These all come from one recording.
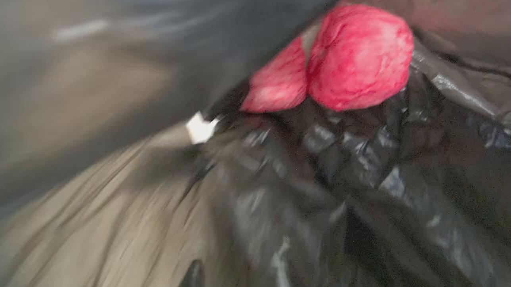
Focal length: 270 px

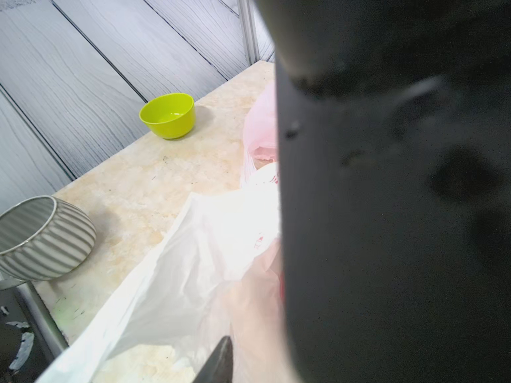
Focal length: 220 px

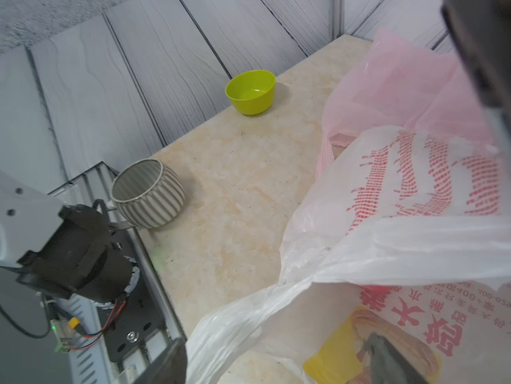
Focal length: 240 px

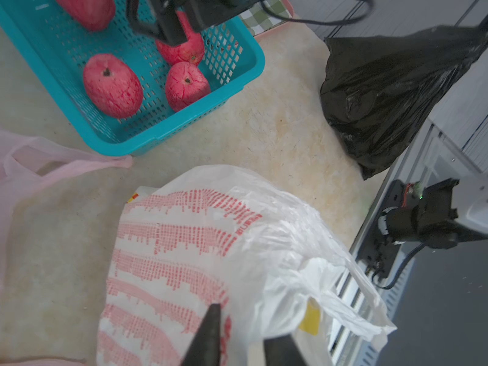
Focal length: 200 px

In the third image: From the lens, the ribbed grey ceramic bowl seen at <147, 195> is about 351 mm away.
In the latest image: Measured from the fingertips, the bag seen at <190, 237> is 57 mm away.
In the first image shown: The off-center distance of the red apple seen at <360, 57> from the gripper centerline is 77 mm to the right.
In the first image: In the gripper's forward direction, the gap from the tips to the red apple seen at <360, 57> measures 111 mm.
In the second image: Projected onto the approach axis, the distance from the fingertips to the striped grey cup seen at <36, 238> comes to 152 mm.
